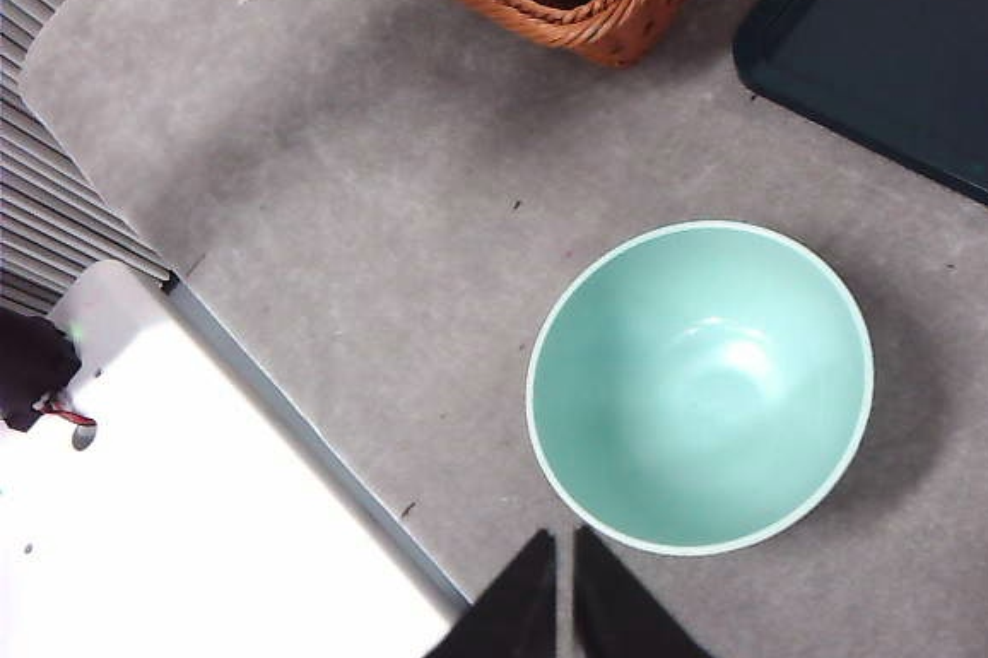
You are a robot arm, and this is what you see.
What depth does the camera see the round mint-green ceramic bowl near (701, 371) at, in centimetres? 32 centimetres
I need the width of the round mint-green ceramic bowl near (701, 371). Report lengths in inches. 5 inches
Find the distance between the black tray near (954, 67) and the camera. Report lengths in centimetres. 32 centimetres
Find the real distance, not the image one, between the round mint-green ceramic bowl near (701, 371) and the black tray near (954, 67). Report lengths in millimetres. 163 millimetres
